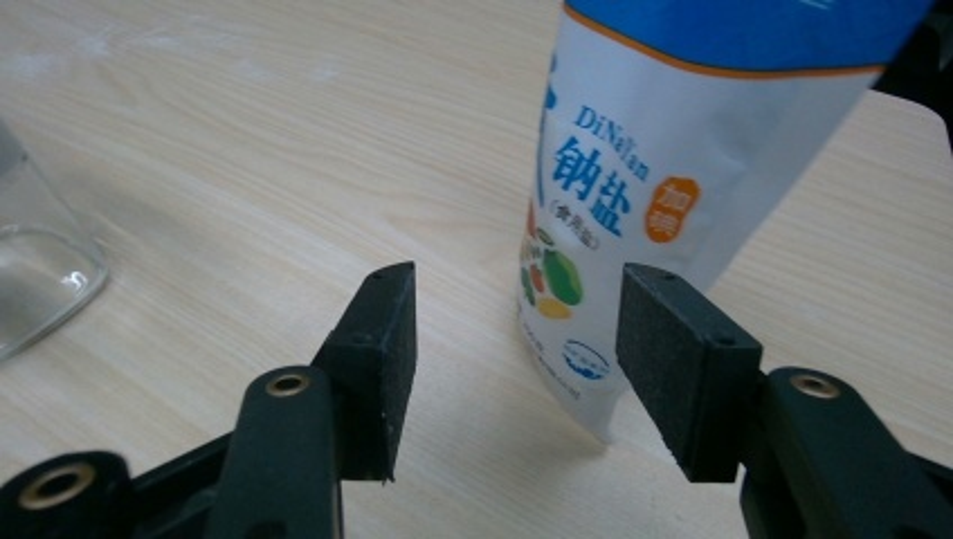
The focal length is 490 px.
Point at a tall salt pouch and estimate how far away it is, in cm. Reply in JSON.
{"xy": [664, 169], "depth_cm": 10.9}
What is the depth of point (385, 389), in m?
0.074
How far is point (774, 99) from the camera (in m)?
0.089
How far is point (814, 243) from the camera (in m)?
0.278
